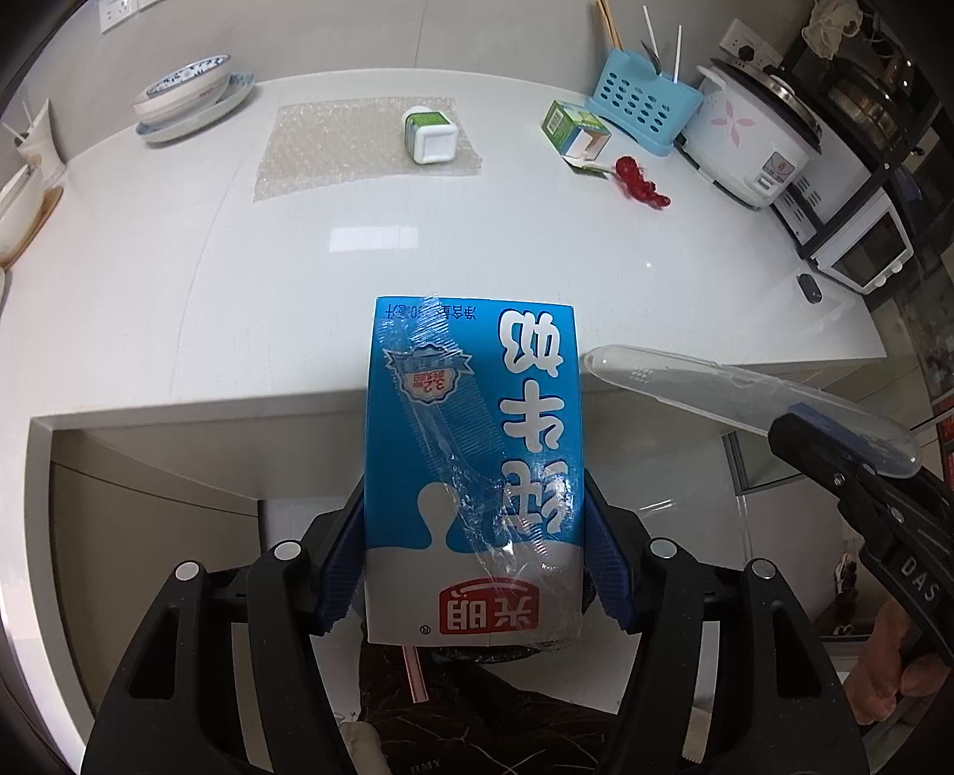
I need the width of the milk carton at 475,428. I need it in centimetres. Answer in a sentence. The real-world width of the milk carton at 475,428 is close to 6.2 centimetres.
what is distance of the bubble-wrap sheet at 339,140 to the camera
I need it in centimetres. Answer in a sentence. The bubble-wrap sheet at 339,140 lies at roughly 30.2 centimetres from the camera.
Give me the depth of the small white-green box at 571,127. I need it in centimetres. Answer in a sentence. In this image, the depth of the small white-green box at 571,127 is roughly 33.0 centimetres.
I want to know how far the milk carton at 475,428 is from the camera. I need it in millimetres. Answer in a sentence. The range from the camera to the milk carton at 475,428 is 102 millimetres.
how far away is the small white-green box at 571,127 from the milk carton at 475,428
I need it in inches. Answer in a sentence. Taking depth into account, the milk carton at 475,428 and the small white-green box at 571,127 are 15.8 inches apart.
